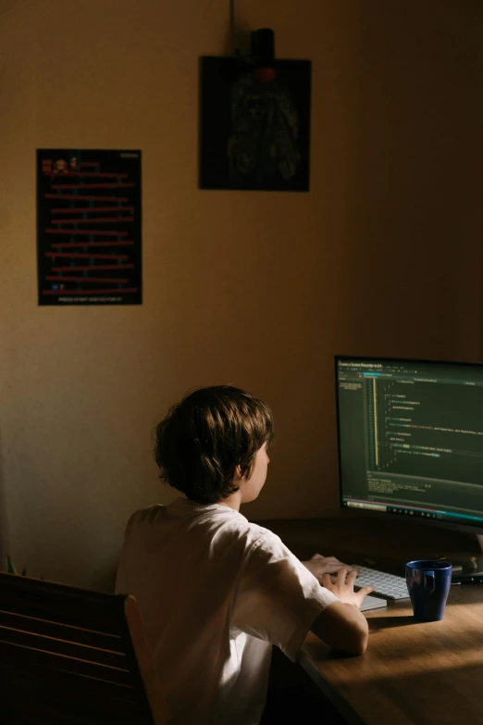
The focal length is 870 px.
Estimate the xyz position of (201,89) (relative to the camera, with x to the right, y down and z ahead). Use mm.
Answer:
(-117, -794, 2523)

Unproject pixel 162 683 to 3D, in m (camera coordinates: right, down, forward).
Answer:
(-0.13, 0.54, 1.47)

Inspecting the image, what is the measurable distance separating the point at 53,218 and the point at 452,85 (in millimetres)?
1268

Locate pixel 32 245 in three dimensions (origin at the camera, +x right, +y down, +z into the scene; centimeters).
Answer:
(-60, -34, 250)

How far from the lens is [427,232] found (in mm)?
2676

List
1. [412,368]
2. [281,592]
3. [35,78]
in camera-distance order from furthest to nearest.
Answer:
[35,78] > [412,368] > [281,592]

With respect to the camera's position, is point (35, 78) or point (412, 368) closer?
point (412, 368)

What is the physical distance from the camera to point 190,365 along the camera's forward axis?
260 centimetres

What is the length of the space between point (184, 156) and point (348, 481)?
107cm

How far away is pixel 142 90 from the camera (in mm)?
2500

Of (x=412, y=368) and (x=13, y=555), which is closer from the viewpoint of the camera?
(x=412, y=368)

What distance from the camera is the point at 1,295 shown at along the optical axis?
8.18ft

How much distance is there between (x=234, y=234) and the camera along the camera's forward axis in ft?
8.49

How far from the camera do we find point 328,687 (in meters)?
1.41

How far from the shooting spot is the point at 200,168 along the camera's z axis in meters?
2.55

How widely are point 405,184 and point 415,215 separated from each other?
10 cm

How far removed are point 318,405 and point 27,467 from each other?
892 mm

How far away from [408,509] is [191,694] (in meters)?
0.81

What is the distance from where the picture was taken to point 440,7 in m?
2.61

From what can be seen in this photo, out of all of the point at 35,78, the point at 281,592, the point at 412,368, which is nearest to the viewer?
the point at 281,592

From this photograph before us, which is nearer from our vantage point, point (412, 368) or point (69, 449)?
point (412, 368)

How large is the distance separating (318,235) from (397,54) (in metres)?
0.59

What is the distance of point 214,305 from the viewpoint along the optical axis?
8.52 ft
